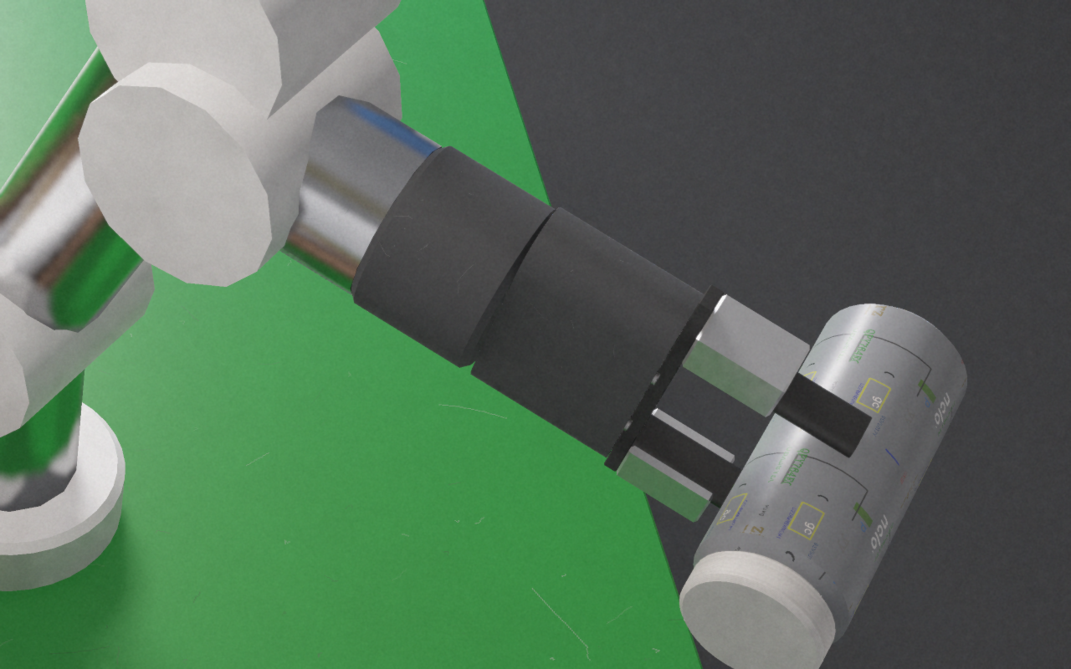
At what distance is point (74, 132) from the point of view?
92.5 cm

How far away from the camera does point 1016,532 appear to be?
2.26 meters

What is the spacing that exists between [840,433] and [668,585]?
37.1cm

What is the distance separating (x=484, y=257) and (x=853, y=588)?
18.0cm

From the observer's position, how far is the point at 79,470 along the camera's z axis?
44.55 inches

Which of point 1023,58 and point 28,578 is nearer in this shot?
point 28,578

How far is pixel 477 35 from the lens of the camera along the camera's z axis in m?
1.51

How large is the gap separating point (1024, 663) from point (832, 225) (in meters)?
0.60

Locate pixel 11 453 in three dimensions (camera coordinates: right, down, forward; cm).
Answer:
(-24.5, 5.6, 107.6)

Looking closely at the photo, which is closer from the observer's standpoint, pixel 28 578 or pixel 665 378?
pixel 665 378

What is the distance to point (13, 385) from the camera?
1010 millimetres

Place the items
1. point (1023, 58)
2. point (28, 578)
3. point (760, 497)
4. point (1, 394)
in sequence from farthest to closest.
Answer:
point (1023, 58), point (28, 578), point (1, 394), point (760, 497)

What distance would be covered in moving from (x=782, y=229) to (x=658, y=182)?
0.478ft

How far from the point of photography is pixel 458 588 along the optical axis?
3.838 feet

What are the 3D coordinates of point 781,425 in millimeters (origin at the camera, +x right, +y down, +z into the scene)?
(93, 34, 867)

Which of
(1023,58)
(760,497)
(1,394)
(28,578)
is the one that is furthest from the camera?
(1023,58)

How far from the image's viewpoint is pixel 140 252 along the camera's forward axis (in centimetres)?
89.0

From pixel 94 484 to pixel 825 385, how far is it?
41.6cm

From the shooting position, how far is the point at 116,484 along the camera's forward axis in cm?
113.1

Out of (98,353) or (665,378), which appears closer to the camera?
(665,378)

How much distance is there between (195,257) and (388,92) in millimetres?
100

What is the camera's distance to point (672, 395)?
2303 mm

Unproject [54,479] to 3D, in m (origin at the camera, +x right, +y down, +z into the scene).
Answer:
(-0.231, 0.070, 1.107)
